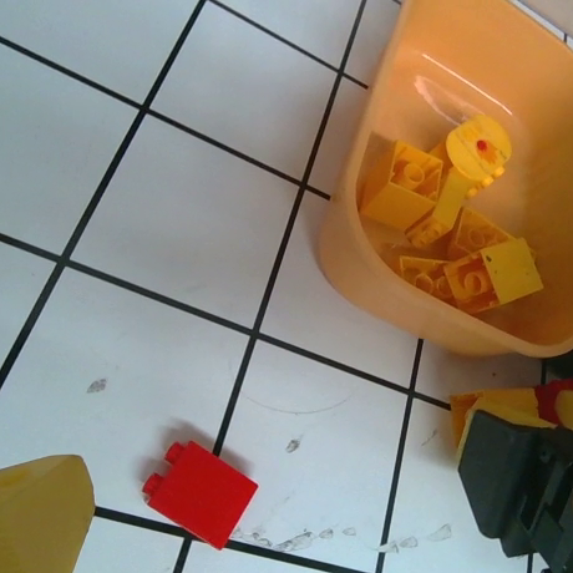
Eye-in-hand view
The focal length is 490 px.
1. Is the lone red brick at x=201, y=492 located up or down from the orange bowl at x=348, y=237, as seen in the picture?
down
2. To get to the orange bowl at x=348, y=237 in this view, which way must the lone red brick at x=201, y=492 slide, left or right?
right
